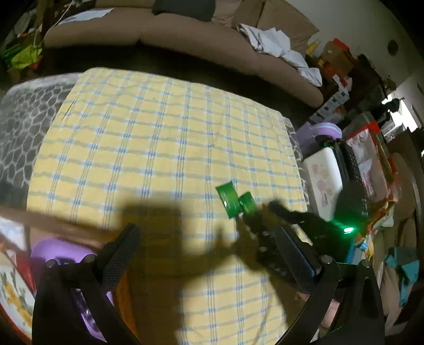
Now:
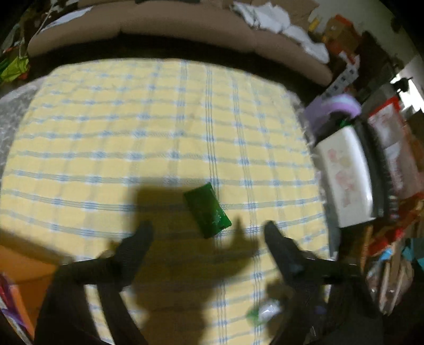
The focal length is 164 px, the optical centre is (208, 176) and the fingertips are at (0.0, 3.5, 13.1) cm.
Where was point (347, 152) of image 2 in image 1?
[326, 166]
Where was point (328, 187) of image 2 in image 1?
[311, 192]
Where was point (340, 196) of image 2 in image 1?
[320, 199]
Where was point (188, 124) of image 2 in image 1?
[215, 139]
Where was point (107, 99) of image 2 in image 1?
[151, 109]
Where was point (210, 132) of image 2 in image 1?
[230, 147]
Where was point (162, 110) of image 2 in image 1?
[196, 126]
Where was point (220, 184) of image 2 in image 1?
[237, 183]
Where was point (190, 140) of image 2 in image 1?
[218, 151]
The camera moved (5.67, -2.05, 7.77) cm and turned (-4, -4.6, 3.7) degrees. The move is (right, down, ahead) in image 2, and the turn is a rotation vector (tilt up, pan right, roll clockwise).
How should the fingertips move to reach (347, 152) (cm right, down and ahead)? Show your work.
Match in image 1: (326, 166)
Lens distortion: too large to triangulate
Estimated depth: about 19.6 cm
Right of the camera: about 23.1 cm
Down from the camera: about -4.0 cm
From the fingertips = (right, down, depth) - fingertips = (23.1, -4.0, 19.6) - (0.0, 3.5, 13.1) = (23.1, -7.5, 6.5) cm
Between the fingers? no
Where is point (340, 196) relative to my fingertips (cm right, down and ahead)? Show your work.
Match in image 1: (320, 199)
Lens distortion: too large to triangulate
Estimated depth: about 21.0 cm
Right of the camera: about 22.7 cm
Down from the camera: about 3.5 cm
From the fingertips = (right, down, depth) - fingertips = (22.7, 3.5, 21.0) - (0.0, 3.5, 13.1) = (22.7, 0.0, 7.9) cm
Between the fingers? no
